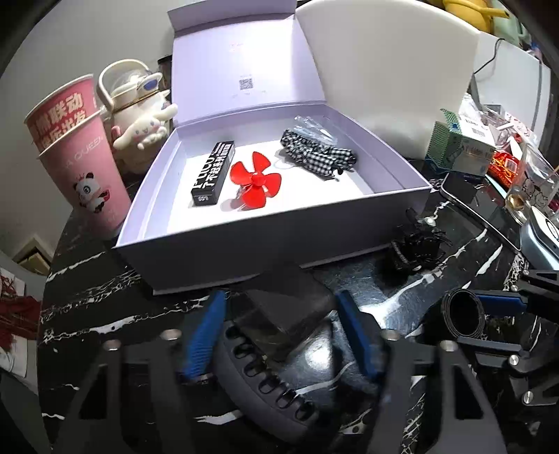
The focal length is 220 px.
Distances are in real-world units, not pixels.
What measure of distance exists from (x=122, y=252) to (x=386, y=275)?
0.612 feet

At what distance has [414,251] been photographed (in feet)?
0.43

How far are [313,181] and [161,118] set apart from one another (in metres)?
0.22

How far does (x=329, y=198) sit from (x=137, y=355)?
0.20 m

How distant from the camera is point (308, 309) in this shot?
0.10 m

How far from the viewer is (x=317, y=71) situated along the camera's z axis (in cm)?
25.7

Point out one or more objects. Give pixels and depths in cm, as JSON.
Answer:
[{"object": "checked bow", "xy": [317, 157], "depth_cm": 22.4}, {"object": "gift box", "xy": [272, 231], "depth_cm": 12.4}, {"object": "propeller", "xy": [256, 182], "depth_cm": 19.5}, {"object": "lipstick box", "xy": [213, 174], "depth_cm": 21.5}, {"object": "plush-cased kettle", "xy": [139, 119], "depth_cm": 20.7}]

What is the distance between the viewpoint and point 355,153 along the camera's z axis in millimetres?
227

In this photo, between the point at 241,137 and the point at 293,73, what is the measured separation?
13.2cm

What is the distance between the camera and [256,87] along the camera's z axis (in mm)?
253

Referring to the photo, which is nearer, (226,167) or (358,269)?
(358,269)

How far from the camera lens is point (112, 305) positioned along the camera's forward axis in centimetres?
14.1

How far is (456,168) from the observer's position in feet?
0.73

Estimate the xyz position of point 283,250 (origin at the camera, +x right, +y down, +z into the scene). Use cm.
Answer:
(0.3, 0.9, 13.9)

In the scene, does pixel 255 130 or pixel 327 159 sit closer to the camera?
pixel 327 159

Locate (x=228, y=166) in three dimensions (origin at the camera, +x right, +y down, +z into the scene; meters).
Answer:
(-0.062, -0.086, 0.251)

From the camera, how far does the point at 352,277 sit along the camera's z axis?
150 mm

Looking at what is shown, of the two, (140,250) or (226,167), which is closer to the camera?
(140,250)
